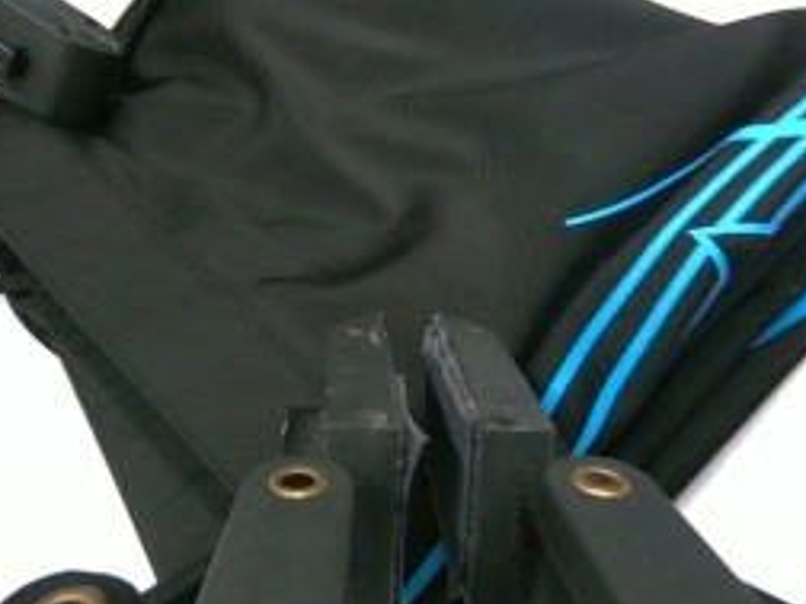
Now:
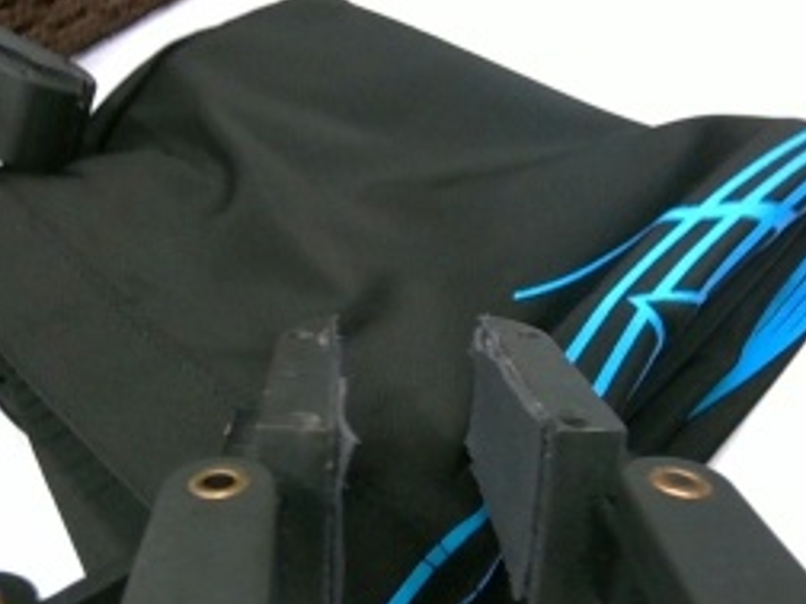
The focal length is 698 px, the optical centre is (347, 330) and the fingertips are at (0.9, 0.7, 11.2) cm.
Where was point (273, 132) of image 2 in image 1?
[304, 45]
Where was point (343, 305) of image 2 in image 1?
[386, 228]
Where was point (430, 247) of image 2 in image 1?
[475, 168]
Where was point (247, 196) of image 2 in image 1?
[281, 119]
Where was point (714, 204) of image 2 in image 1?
[794, 119]
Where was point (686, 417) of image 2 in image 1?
[749, 346]
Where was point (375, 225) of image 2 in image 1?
[417, 146]
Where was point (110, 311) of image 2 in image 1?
[150, 243]
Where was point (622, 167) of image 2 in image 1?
[688, 76]
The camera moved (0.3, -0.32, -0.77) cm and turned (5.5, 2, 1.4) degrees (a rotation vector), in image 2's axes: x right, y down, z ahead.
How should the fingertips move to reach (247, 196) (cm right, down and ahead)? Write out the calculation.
In image 1: (281, 119)
Lens distortion: small
With the camera's turn undone = (281, 119) rotated by (-5.5, -2, -1.4) degrees = (254, 192)
Disparity in x = 254 - 247 = 7 px, too small to triangulate
Estimated depth ≈ 18.5 cm
Right of the camera = (x - centre x) * depth / focal length = (247 - 347) * 18.5 / 698 = -2.7 cm
Down from the camera = (y - centre y) * depth / focal length = (196 - 330) * 18.5 / 698 = -3.6 cm
Offset = (right, down, depth) - fingertips = (-2.7, -3.6, 18.5) - (0.9, 0.7, 11.2) = (-3.6, -4.3, 7.3) cm
Is that point where the fingertips would close? no
